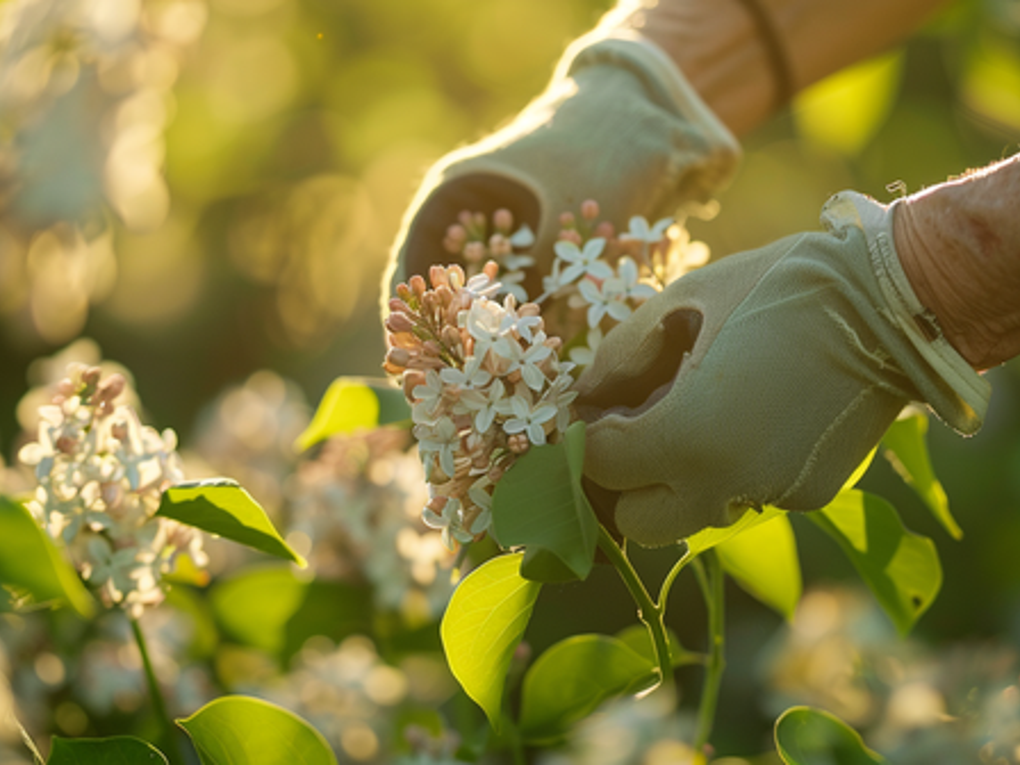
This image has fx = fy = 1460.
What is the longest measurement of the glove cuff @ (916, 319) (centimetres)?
Approximately 9.0 centimetres.
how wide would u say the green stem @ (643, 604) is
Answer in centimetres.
Approximately 0.5 centimetres.
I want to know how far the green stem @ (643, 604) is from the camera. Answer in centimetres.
Approximately 47.4 centimetres.
